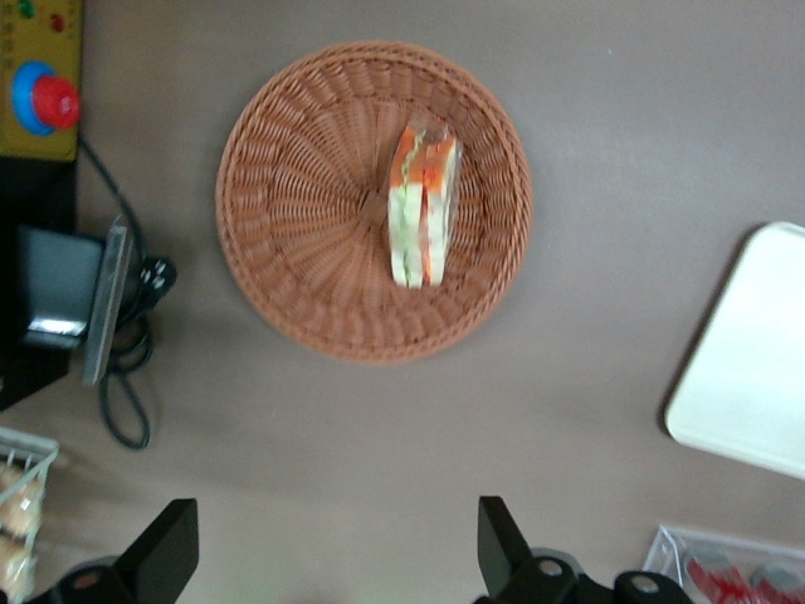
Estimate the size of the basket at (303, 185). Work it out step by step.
Physical span ≈ 29.2 cm
Edge pixels: (373, 42), (373, 361)
Span in the image = 361 − 42 = 319 px
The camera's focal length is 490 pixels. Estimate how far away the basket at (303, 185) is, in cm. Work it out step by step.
Distance from the camera = focal length × physical span / span in the image = 490 × 29.2 / 319 = 44.9 cm
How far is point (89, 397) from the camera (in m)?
0.544
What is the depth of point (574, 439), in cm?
57.3
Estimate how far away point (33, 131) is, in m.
0.405
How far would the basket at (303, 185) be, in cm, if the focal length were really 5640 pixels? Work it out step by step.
Distance from the camera = focal length × physical span / span in the image = 5640 × 29.2 / 319 = 516.3 cm
